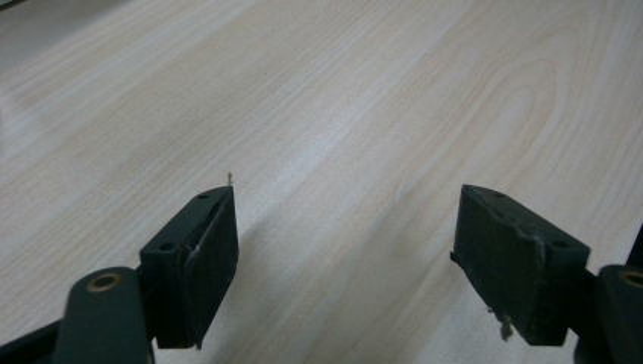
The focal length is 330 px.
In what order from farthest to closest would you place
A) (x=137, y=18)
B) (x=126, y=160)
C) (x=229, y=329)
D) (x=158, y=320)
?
(x=137, y=18) > (x=126, y=160) > (x=229, y=329) > (x=158, y=320)

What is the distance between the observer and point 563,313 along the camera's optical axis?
0.222 feet

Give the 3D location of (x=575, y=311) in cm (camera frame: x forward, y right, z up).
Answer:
(6.7, 5.2, -2.7)

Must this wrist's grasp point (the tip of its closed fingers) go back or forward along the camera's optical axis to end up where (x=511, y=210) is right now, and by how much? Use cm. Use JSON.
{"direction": "back", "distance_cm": 3.5}

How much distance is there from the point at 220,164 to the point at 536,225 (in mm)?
102

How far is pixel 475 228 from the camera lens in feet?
0.284

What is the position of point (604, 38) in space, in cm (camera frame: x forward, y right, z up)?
(16.9, 14.6, 7.4)

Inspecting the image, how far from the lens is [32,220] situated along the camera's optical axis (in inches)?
4.42

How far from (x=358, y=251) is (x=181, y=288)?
0.066 m

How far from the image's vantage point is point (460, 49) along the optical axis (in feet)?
0.520

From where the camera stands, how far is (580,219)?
0.415 ft

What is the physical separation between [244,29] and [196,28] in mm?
22

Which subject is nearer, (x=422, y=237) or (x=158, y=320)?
(x=158, y=320)

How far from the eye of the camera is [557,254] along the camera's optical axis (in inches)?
2.53

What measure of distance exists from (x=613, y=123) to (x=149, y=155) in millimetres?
199

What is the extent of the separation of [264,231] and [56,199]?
7.5 centimetres

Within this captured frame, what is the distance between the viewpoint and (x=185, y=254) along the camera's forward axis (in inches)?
2.54

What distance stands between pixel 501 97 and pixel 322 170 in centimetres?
9.0

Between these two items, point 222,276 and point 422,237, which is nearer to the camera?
point 222,276

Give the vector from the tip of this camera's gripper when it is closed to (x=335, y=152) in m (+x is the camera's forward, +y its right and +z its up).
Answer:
(0.018, -0.004, 0.019)

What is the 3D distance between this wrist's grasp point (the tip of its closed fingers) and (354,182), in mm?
15

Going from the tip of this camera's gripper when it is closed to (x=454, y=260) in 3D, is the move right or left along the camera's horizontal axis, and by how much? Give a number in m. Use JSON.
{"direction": "right", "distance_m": 0.037}

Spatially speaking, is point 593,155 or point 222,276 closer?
point 222,276

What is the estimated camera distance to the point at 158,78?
14.0 centimetres

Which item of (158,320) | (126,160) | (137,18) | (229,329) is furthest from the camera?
(137,18)

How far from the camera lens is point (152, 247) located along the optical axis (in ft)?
0.209

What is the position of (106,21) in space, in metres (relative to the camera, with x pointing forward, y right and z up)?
(0.150, -0.099, 0.074)
